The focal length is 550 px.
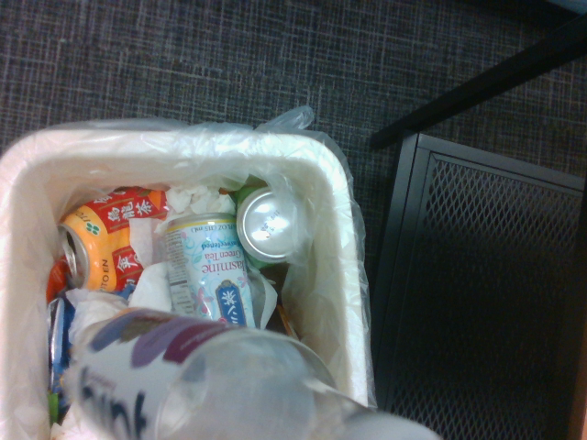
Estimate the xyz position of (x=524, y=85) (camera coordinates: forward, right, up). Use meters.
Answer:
(0.892, 0.366, 0.206)

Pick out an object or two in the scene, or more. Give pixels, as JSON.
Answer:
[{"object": "bottle", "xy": [203, 376]}]

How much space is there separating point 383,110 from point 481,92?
0.252m

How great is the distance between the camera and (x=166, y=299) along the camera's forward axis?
1.507 ft

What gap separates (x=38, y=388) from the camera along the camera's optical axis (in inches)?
15.91

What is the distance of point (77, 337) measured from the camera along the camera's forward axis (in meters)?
0.451

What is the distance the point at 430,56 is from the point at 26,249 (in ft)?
2.180

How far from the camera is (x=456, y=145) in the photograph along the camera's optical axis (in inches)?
29.35

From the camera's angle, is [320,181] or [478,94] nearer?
[320,181]

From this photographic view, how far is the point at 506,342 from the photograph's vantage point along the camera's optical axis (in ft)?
2.494

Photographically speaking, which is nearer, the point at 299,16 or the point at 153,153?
the point at 153,153

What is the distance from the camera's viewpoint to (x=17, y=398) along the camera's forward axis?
14.24 inches

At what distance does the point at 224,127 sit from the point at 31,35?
484 millimetres

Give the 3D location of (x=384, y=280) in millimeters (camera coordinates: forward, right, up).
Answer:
(721, 118, -85)

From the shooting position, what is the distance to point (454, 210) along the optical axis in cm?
74.5

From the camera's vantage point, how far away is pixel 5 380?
13.59 inches

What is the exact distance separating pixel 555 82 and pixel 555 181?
213 millimetres

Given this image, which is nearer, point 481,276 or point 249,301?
point 249,301
